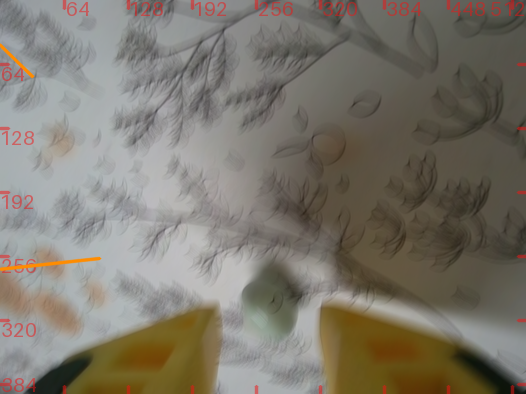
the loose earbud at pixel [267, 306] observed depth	10.0 centimetres.
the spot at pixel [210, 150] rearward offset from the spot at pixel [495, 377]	4.2 centimetres.
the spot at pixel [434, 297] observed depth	9.3 centimetres.
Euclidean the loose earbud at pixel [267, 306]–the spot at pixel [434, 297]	5.0 centimetres.
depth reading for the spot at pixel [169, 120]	9.7 centimetres.
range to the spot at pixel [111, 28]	9.1 centimetres.
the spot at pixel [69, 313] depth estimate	16.7 centimetres.
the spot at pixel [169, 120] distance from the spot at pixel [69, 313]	13.2 centimetres.
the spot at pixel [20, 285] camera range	17.2 centimetres.
